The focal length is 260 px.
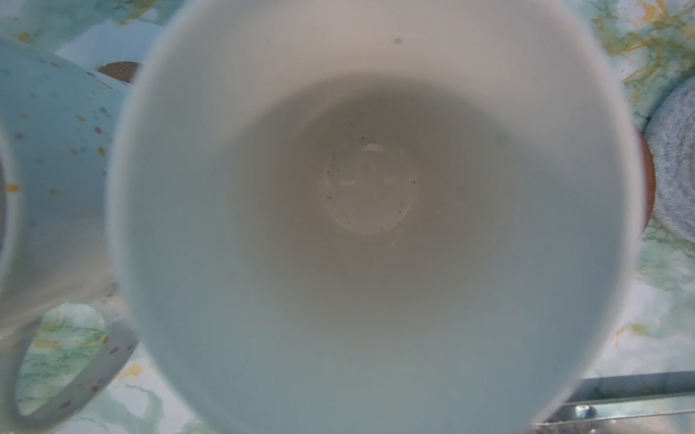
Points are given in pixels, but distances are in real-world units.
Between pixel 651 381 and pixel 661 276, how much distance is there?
7.1 cm

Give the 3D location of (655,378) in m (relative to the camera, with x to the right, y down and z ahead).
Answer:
(0.216, 0.107, 0.175)

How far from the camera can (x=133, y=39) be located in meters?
0.156

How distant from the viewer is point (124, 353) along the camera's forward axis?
0.400 feet

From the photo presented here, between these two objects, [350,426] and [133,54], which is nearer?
[350,426]

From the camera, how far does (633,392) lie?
17.6cm

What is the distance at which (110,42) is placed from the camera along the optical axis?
0.516 feet

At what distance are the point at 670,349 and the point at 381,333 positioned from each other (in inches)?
9.52

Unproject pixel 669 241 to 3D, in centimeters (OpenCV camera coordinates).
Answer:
(21.6, 1.6, 16.0)

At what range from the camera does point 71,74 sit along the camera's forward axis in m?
0.086

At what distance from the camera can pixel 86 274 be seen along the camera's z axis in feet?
0.303

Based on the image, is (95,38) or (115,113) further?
(95,38)

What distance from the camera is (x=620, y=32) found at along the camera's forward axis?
14.2 centimetres

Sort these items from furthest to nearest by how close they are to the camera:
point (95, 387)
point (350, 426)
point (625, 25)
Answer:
point (625, 25) → point (95, 387) → point (350, 426)

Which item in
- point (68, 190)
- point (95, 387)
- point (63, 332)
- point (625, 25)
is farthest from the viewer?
point (63, 332)

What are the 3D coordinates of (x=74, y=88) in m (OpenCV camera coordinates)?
(-0.083, -0.037, 0.083)

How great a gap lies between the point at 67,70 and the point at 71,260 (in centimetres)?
5.5

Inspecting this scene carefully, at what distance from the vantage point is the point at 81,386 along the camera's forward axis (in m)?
0.109

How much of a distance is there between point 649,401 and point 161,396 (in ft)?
1.067

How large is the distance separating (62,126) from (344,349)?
0.314 feet

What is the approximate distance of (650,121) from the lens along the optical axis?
0.147 meters

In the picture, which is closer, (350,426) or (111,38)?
(350,426)

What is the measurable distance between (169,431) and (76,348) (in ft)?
0.259
